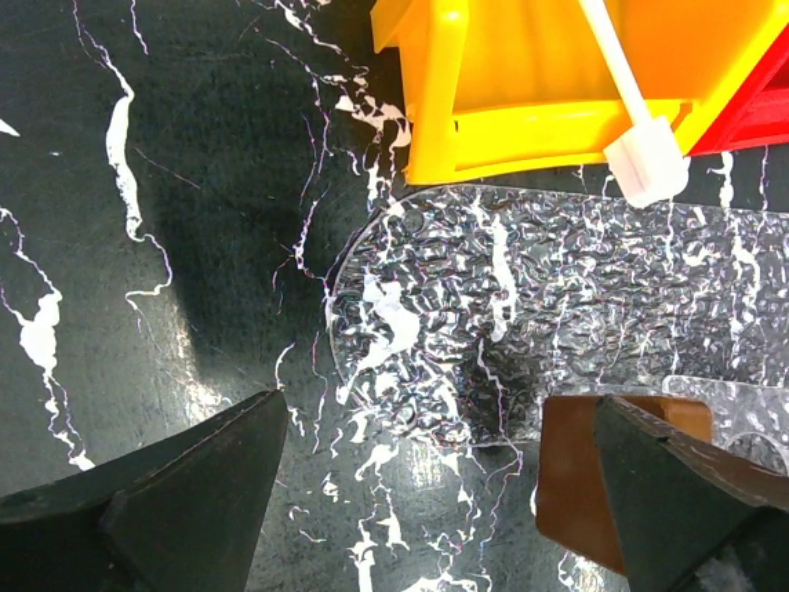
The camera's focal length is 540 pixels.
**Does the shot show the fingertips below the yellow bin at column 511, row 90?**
yes

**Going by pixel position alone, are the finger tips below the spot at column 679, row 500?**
no

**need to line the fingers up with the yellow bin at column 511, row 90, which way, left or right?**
right

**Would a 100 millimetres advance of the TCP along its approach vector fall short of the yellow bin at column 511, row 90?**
yes

